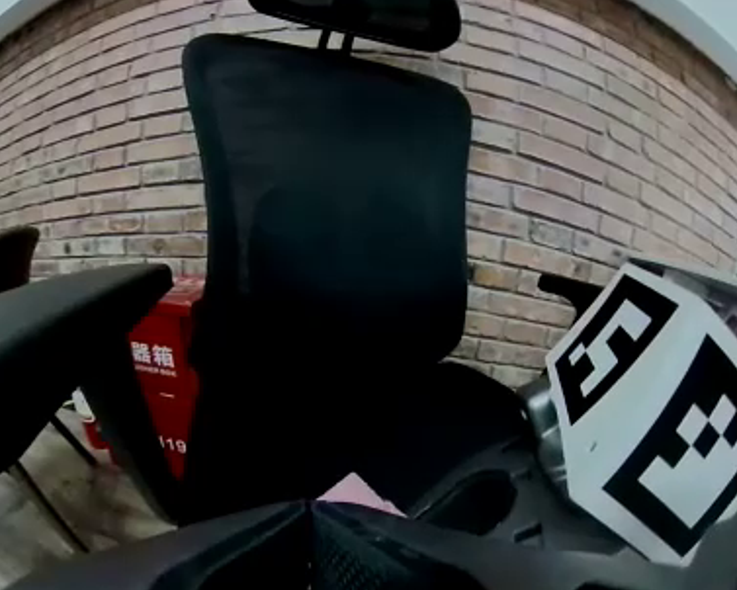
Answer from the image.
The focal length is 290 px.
Q1. Camera-to-backrest at 335,215 range (metres)? A rough figure will do. Use a full sentence.
A1. Measured from the camera, the backrest at 335,215 is 0.47 meters away.

Q2. Camera-to-cloth at 360,495 range (metres)? A rough figure will do. Use a full sentence.
A2. Measured from the camera, the cloth at 360,495 is 0.14 meters away.

Q3. Camera-to-surface at 368,557 range (metres)? A rough figure will do. Use a full sentence.
A3. Measured from the camera, the surface at 368,557 is 0.06 meters away.

Q4. Camera-to-surface at 165,190 range (metres)? A rough figure will do. Use a full sentence.
A4. Measured from the camera, the surface at 165,190 is 0.63 meters away.

Q5. Camera-to-surface at 321,81 range (metres)? A rough figure will do. Use a full sentence.
A5. Measured from the camera, the surface at 321,81 is 0.49 meters away.

Q6. Camera-to-surface at 79,467 range (metres)? A rough figure will do. Use a full sentence.
A6. Measured from the camera, the surface at 79,467 is 0.50 meters away.

Q7. Please determine whether the surface at 382,133 is closer to the camera than the surface at 511,479.
A7. No

